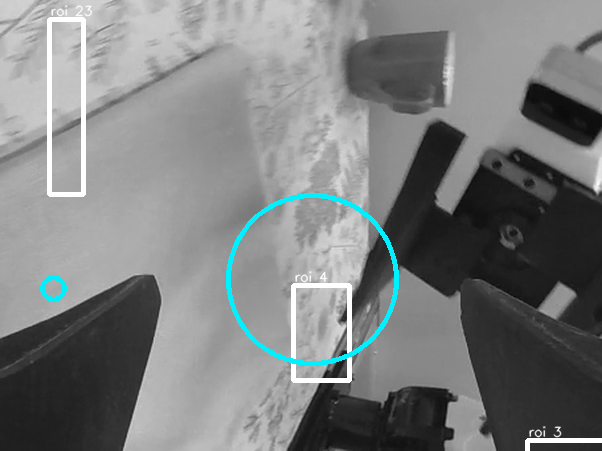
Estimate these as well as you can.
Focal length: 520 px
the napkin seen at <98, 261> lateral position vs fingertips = 9 cm left
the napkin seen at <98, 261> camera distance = 23 cm
